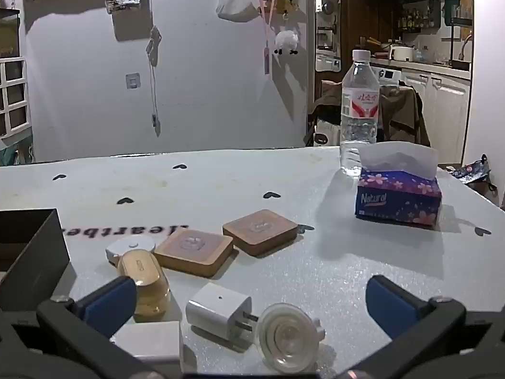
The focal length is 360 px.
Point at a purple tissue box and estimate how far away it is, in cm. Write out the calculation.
Location: (388, 196)
Opposite edges: (396, 221), (402, 171)
Apparent size = √((402 - 396)² + (221 - 171)²) = 50 px
Actual size ≈ 6.9 cm
Distance from the camera = focal length × actual size / apparent size = 360 × 6.9 / 50 = 49.7 cm
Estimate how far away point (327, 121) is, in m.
1.31
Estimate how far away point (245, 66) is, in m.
1.28
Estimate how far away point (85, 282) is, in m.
0.35
